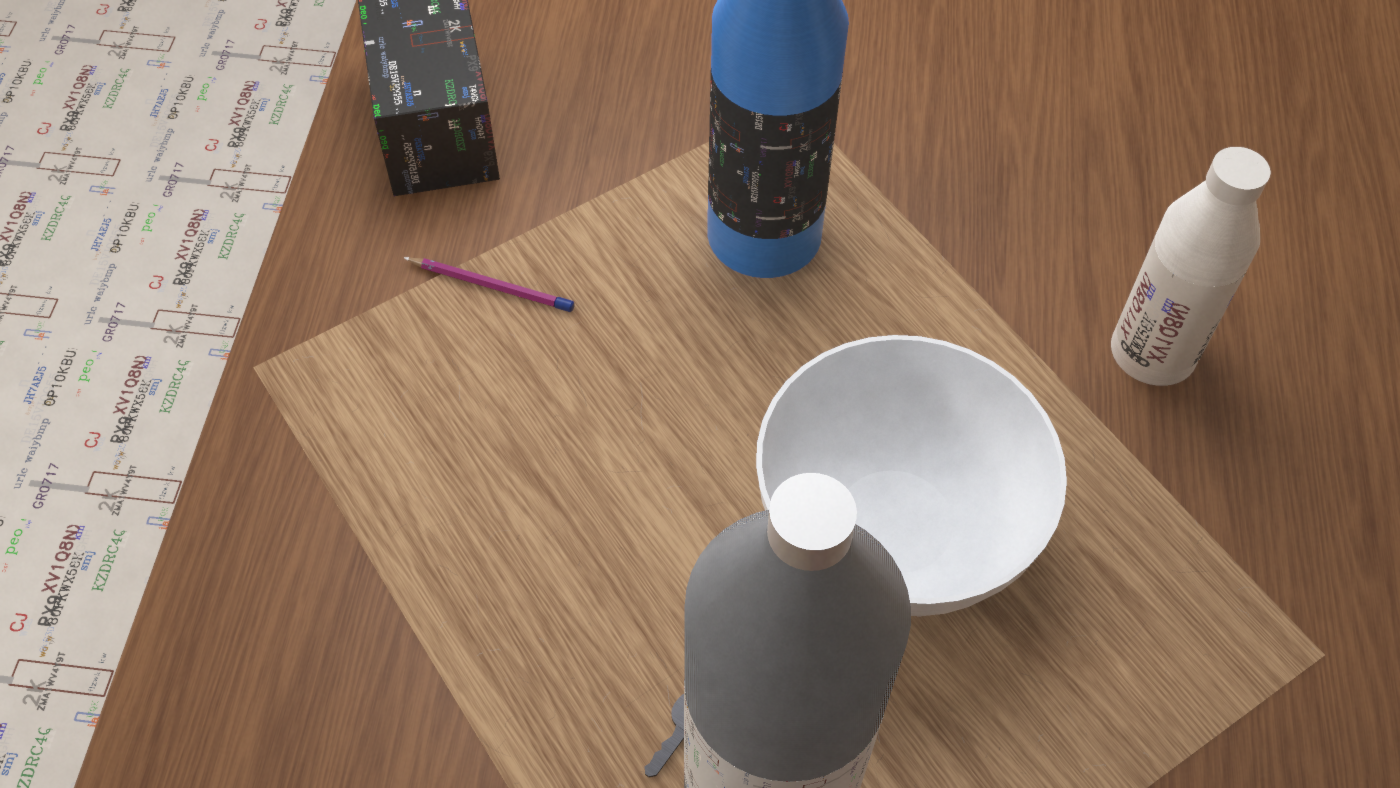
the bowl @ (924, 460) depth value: 33.9 in
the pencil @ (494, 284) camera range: 36.6 in
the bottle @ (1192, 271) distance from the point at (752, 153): 10.1 in
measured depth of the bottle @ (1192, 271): 31.9 in
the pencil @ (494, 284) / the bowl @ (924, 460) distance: 11.6 in
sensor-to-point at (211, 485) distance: 33.7 in
